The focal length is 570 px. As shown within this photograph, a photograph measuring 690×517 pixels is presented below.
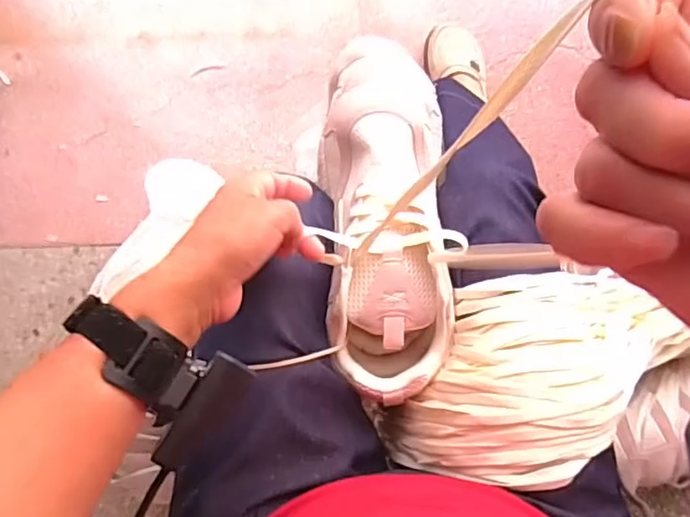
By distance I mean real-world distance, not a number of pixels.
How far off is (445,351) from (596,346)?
0.113 m

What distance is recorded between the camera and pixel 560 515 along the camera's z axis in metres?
0.378

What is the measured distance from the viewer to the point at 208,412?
1.068 feet

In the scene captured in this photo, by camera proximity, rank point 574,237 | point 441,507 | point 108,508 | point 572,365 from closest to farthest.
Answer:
point 574,237 → point 441,507 → point 572,365 → point 108,508

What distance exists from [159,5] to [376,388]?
773mm

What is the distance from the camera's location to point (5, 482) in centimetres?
25.3

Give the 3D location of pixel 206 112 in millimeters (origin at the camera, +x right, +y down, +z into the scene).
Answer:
(-211, -223, 910)

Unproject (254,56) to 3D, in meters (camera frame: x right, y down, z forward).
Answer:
(-0.137, -0.313, 0.919)

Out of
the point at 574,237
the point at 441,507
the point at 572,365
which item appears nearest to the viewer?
the point at 574,237

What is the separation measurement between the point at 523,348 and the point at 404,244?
11.7cm

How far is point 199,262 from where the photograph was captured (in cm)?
31.3

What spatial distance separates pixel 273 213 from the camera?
347 mm

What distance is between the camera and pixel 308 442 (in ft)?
1.352

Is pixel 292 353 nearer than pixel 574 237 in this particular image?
No

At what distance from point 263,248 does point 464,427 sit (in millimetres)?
204

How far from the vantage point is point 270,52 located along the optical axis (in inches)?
36.20

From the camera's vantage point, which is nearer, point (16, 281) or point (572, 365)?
point (572, 365)

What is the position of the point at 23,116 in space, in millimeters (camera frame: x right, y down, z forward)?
(-487, -213, 914)

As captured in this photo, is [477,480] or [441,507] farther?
[477,480]

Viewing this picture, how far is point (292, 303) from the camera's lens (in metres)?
0.430

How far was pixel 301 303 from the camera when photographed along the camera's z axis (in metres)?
0.433

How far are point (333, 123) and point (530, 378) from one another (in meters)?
0.252

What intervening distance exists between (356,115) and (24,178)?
666 mm
